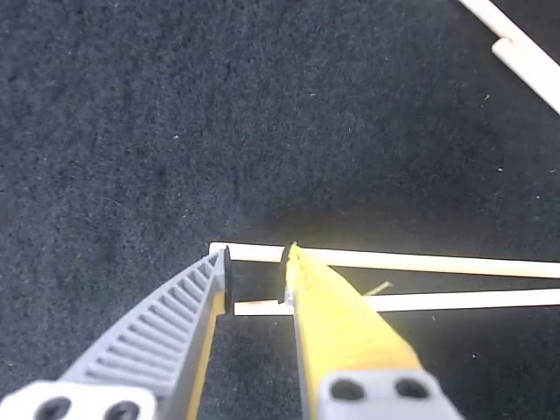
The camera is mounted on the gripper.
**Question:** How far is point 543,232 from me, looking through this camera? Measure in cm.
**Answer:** approx. 15.1 centimeters

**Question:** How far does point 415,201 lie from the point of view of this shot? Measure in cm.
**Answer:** approx. 14.8 centimeters

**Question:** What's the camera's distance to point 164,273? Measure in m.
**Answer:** approx. 0.145 meters

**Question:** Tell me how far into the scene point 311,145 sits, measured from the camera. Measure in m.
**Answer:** approx. 0.145 meters

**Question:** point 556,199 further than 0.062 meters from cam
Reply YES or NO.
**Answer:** YES

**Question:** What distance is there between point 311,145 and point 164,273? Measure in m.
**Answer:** approx. 0.071 meters

